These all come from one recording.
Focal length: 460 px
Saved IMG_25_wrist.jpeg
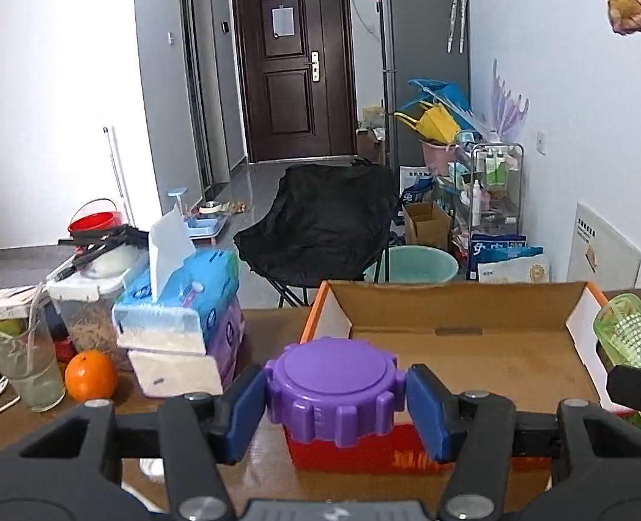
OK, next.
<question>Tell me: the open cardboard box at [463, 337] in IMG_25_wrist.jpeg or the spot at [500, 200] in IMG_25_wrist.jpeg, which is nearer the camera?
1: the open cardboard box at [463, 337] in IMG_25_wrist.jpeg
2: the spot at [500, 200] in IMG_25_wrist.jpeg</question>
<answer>1: the open cardboard box at [463, 337] in IMG_25_wrist.jpeg</answer>
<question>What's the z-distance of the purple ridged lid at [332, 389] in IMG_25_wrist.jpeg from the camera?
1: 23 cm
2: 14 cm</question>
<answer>2: 14 cm</answer>
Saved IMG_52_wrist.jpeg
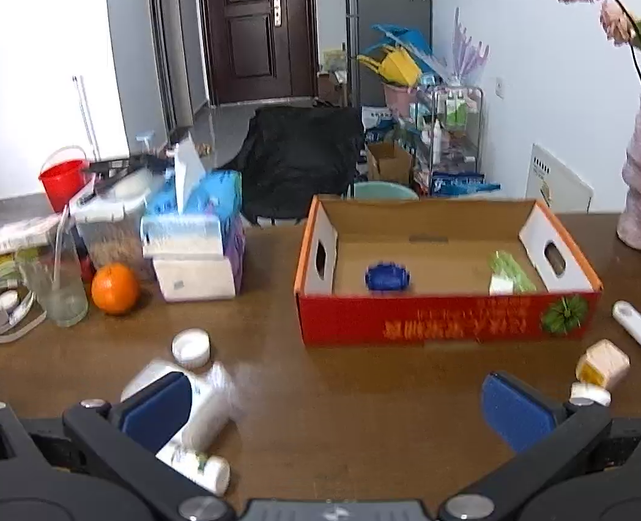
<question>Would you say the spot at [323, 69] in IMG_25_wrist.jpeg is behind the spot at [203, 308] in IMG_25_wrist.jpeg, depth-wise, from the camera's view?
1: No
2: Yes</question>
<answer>2: Yes</answer>
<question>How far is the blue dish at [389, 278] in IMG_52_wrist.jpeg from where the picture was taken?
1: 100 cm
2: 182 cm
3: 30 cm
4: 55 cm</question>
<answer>4: 55 cm</answer>
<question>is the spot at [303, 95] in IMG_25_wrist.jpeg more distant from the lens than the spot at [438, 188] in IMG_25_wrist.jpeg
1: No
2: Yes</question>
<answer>2: Yes</answer>
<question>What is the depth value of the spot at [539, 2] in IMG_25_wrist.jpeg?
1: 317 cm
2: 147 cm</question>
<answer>2: 147 cm</answer>
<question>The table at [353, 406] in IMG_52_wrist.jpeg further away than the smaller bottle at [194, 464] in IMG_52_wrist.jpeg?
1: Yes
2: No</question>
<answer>1: Yes</answer>
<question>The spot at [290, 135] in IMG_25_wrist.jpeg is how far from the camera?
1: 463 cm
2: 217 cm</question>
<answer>1: 463 cm</answer>
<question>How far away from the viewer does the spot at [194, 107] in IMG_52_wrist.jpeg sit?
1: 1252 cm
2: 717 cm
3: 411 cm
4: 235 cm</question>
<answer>3: 411 cm</answer>
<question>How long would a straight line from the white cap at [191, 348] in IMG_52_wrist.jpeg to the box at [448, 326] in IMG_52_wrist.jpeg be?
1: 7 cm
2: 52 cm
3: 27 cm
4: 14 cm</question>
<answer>3: 27 cm</answer>
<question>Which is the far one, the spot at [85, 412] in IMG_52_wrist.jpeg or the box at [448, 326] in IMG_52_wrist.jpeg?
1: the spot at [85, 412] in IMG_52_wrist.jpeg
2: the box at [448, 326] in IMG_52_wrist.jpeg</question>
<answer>2: the box at [448, 326] in IMG_52_wrist.jpeg</answer>
